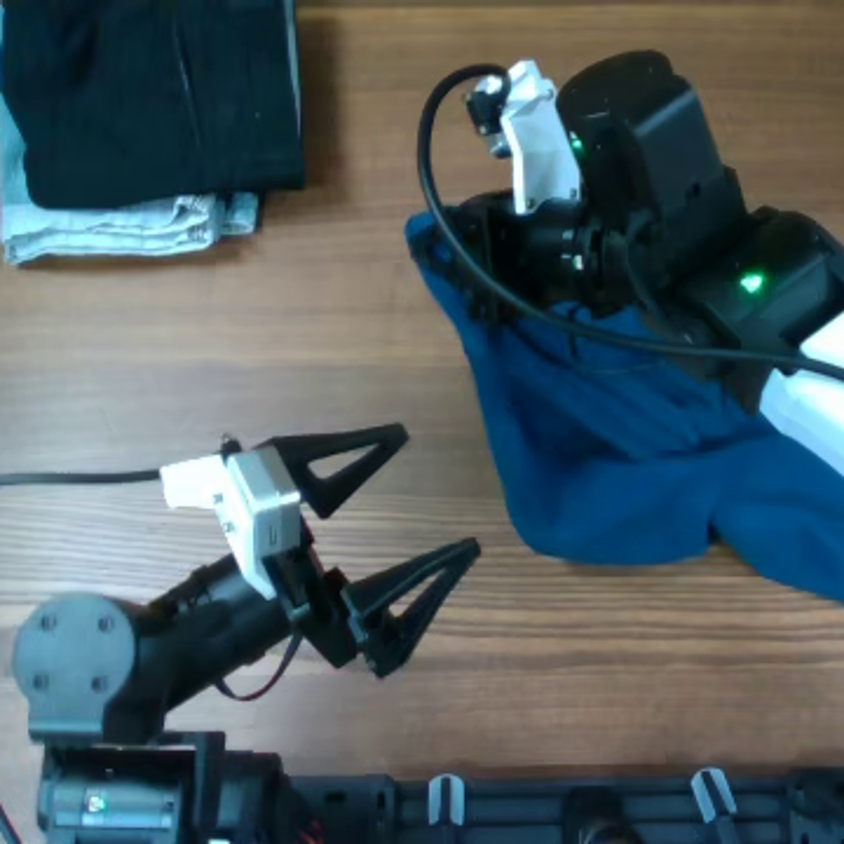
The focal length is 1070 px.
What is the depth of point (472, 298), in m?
0.586
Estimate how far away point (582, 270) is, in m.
0.560
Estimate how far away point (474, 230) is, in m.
0.564
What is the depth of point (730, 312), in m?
0.468
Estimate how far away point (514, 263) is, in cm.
58.2
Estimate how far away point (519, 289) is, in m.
0.588
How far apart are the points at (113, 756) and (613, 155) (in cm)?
39.8
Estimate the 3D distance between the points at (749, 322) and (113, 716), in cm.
33.8
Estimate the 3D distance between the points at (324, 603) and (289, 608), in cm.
4.8
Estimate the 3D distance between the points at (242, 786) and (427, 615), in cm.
21.2
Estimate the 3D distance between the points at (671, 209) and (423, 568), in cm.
22.3
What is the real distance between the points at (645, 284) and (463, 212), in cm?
12.6
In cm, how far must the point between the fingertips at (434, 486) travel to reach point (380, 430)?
4.9
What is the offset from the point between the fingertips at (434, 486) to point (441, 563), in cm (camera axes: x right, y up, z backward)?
0.8, -3.8, 4.2
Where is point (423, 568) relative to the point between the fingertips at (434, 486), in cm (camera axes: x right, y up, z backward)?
-0.1, -4.0, 5.0
